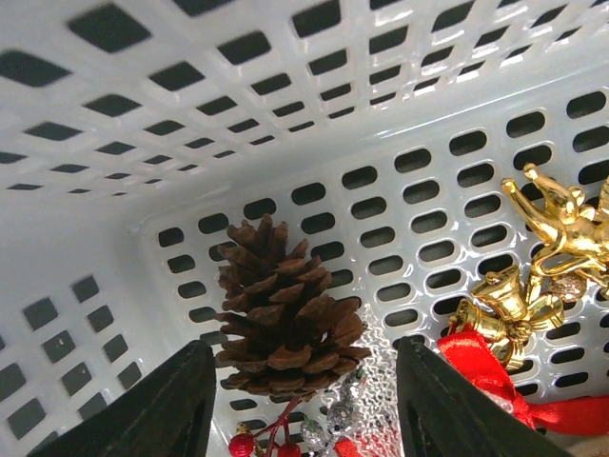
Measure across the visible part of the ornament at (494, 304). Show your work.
Physical span ≈ 2.3 cm
Edge pixels: (476, 286), (528, 337)
Apparent span = √((528 − 476)² + (337 − 286)²) = 73 px
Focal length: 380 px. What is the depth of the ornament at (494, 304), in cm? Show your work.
Depth = focal length × physical span / apparent span = 380 × 2.3 / 73 = 12.0 cm
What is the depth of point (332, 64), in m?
0.061
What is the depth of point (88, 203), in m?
0.095
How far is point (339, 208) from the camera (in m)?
0.112
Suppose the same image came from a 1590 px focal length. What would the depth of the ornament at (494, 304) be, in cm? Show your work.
Depth = focal length × physical span / apparent span = 1590 × 2.3 / 73 = 50.1 cm
